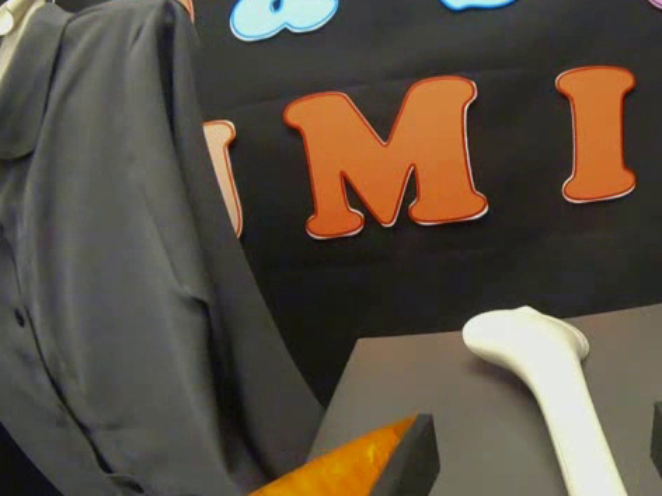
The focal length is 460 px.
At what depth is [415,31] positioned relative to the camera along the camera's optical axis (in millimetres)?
849

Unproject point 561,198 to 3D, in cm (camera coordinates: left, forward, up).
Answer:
(-49.6, 90.3, 12.7)

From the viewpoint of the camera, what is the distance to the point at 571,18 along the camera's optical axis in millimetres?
778

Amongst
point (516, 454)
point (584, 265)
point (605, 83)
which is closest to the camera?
point (516, 454)

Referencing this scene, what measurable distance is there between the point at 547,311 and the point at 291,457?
0.846 metres

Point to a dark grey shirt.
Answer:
[79, 272]

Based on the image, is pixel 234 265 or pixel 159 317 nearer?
pixel 159 317

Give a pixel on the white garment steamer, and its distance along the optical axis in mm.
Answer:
[563,412], 254 mm

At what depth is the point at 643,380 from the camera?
11.51 inches

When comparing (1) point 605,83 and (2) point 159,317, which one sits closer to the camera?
(2) point 159,317

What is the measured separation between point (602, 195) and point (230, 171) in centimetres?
84.0

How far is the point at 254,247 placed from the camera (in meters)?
1.051

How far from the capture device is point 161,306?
293mm

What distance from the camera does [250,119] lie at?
96.3cm

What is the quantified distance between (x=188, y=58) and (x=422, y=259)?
783 mm

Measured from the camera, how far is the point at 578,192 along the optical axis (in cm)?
89.2

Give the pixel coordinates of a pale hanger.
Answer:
(16, 9)

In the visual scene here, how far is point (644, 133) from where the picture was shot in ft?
2.698

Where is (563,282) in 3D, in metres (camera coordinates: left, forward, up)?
(-0.530, 0.962, -0.096)

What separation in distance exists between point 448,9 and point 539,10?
0.200 metres
